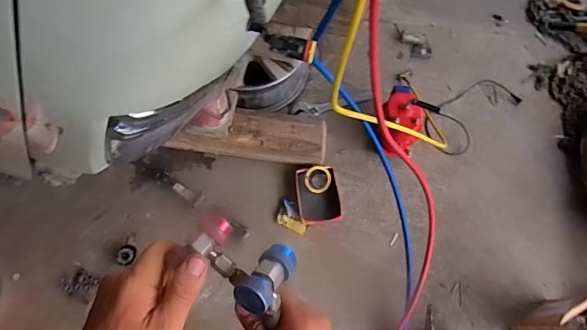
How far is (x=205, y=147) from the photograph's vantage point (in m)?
1.496

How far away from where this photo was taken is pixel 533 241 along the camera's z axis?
1387 millimetres

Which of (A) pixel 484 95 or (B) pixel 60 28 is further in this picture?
(A) pixel 484 95

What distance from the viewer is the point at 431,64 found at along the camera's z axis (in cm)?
167.0

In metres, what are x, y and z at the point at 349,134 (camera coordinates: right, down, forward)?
(0.222, -0.119, 1.583)

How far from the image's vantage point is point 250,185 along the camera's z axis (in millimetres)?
1478

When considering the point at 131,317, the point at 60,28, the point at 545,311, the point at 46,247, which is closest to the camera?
the point at 131,317

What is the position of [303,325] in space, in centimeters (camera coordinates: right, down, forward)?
(0.9, 13.6, 34.0)

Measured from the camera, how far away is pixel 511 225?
1423mm

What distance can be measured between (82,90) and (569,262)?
1.519m

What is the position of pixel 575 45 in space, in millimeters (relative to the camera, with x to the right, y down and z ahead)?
(1180, -502, 1645)

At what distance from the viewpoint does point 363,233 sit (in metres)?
1.414

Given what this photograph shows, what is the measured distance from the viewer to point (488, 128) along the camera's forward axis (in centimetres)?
157.1

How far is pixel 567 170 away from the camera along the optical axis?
1.507 m

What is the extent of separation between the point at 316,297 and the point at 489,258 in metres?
0.621

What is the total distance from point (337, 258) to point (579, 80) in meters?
1.215

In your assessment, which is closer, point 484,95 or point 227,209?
point 227,209

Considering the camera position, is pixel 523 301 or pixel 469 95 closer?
pixel 523 301

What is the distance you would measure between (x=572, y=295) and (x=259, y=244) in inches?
41.34

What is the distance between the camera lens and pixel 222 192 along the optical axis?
1.481 m

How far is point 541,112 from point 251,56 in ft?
3.777

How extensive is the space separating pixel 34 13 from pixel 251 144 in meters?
1.115

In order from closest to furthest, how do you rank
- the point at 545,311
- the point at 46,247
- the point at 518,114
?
the point at 545,311 → the point at 46,247 → the point at 518,114
